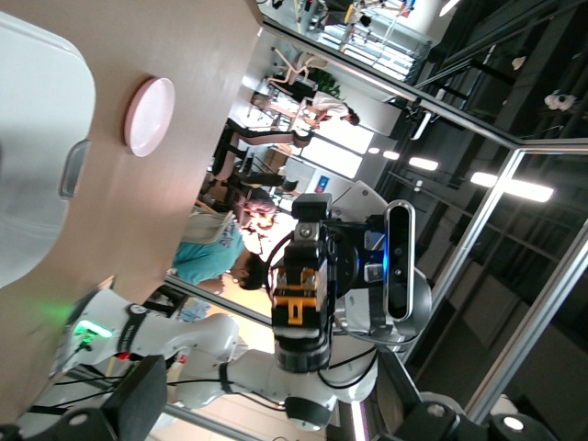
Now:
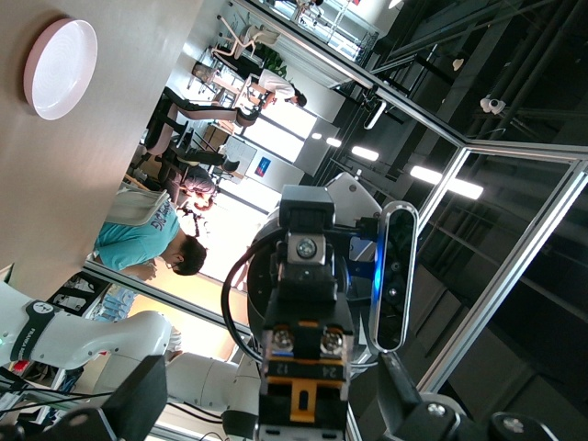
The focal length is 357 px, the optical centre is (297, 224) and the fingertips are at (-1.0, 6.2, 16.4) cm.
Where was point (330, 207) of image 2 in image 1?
[323, 204]
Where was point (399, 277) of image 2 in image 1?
[401, 259]
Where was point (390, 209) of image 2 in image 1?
[391, 206]
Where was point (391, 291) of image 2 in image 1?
[397, 271]
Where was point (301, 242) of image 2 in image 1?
[303, 227]
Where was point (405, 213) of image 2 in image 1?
[401, 209]
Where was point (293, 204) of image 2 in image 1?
[299, 204]
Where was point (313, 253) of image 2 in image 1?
[310, 233]
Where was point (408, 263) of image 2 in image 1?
[407, 248]
